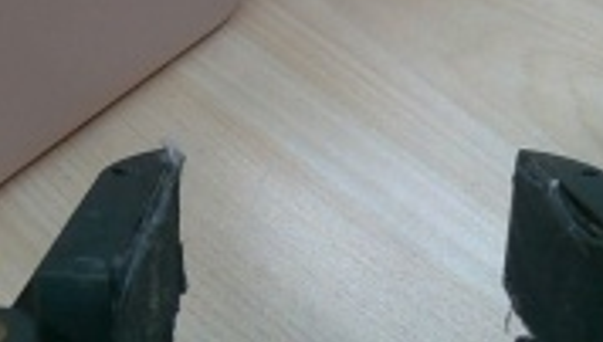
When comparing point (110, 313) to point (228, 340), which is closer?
point (110, 313)

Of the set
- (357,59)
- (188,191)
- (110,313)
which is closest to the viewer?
(110,313)

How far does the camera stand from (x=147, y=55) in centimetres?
18.1

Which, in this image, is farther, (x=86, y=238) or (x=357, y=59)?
(x=357, y=59)

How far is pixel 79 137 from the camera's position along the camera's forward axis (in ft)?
0.586

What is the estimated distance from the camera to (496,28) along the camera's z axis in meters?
0.205

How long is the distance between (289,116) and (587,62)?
8.3cm

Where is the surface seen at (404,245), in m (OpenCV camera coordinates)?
(0.023, 0.017, 0.166)

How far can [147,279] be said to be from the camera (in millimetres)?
80

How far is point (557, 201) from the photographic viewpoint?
3.47 inches

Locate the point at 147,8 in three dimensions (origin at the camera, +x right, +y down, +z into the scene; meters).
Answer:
(-0.036, -0.038, 0.171)

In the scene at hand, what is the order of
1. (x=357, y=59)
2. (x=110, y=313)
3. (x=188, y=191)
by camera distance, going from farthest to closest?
(x=357, y=59) → (x=188, y=191) → (x=110, y=313)

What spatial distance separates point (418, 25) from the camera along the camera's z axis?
0.672 feet

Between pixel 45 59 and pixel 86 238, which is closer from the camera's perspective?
pixel 86 238

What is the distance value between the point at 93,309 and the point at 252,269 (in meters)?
0.092

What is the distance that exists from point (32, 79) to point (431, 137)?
3.72 inches

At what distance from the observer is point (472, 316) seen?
158 mm

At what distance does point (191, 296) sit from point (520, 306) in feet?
0.260

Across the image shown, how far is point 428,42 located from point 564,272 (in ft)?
0.409

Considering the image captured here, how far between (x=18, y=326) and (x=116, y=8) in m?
0.110

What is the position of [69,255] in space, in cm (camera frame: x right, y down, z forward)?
(-2.3, 0.8, 7.3)

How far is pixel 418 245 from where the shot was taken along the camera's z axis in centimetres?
16.6

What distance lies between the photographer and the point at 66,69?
0.162 meters
